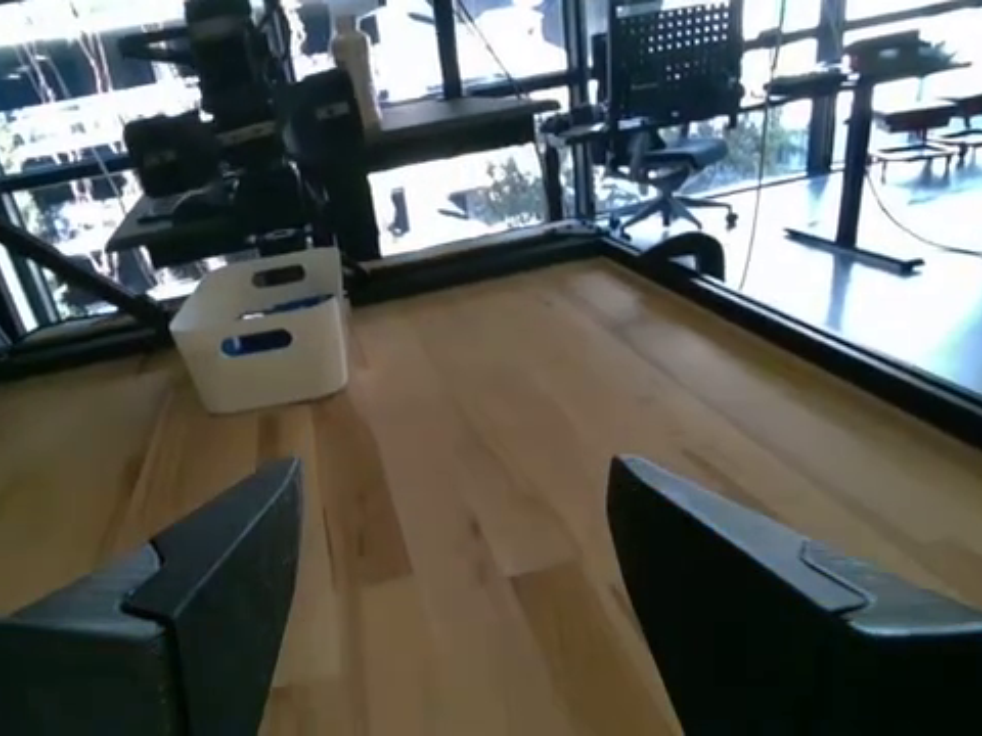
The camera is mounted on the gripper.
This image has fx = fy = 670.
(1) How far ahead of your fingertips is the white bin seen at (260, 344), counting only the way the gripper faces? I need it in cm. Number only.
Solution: 41.7
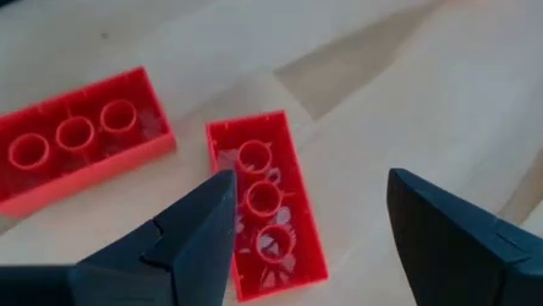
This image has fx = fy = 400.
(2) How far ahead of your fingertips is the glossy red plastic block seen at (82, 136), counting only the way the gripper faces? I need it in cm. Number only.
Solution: 4.1
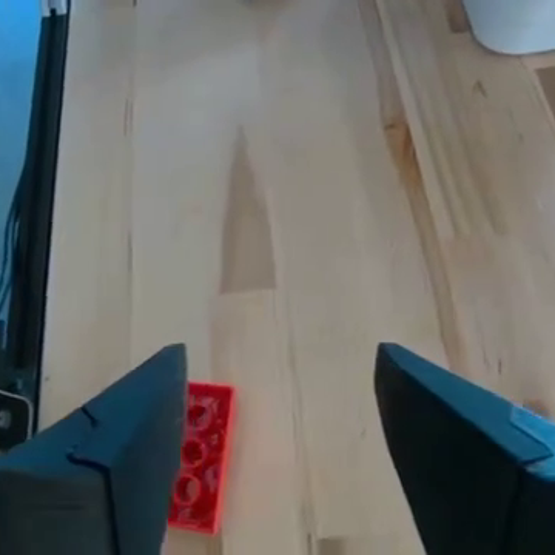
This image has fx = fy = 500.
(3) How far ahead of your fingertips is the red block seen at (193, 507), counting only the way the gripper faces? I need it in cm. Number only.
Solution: 7.5
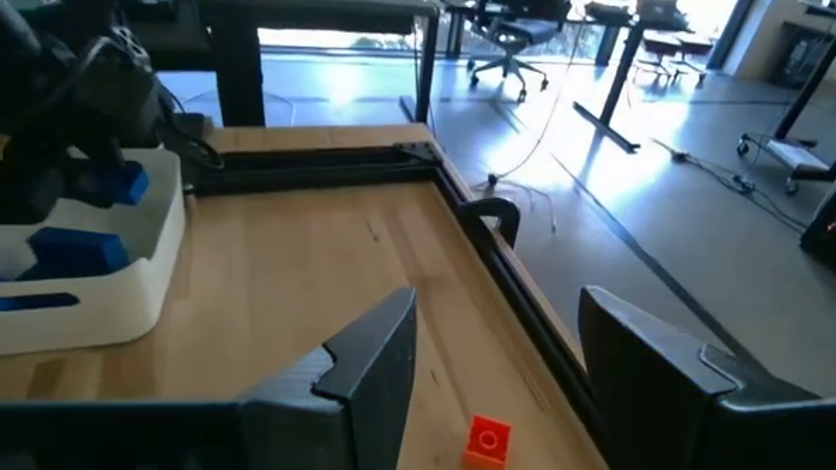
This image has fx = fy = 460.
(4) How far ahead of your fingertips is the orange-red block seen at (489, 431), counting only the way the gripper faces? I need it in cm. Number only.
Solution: 18.0
